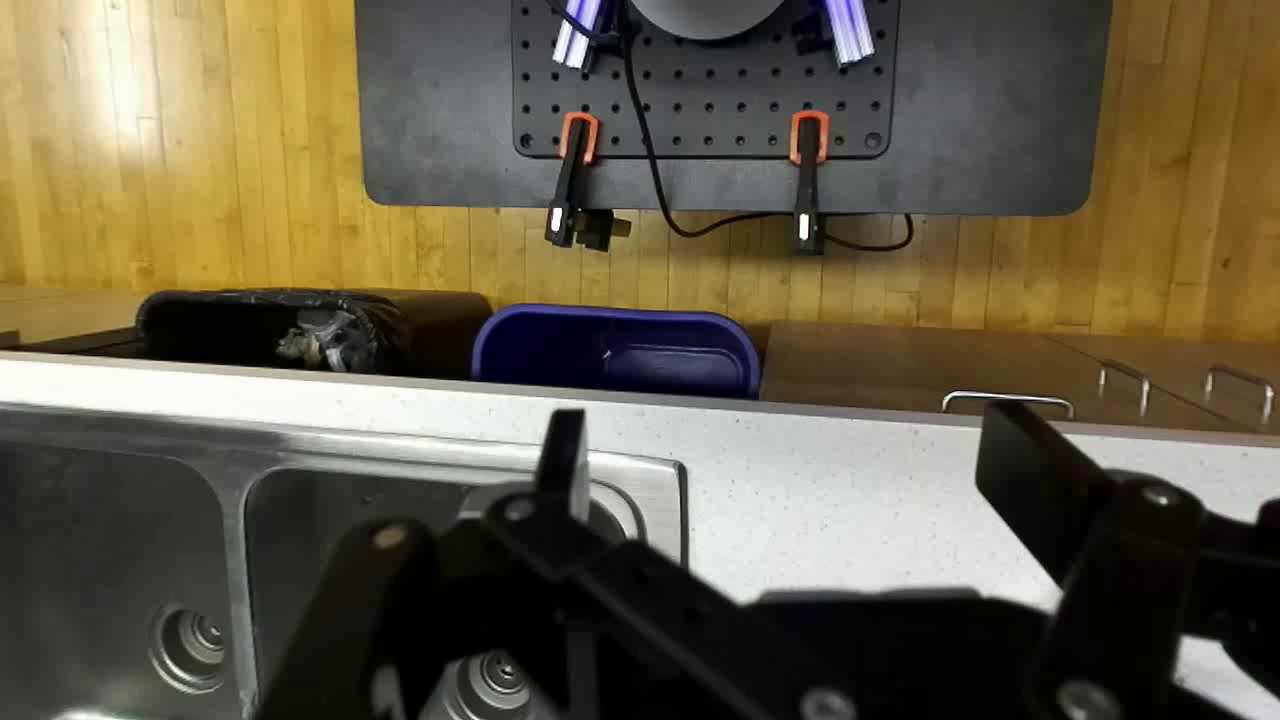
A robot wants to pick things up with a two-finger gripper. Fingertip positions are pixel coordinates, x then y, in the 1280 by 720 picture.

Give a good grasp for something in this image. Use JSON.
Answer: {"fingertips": [[784, 181], [830, 183]]}

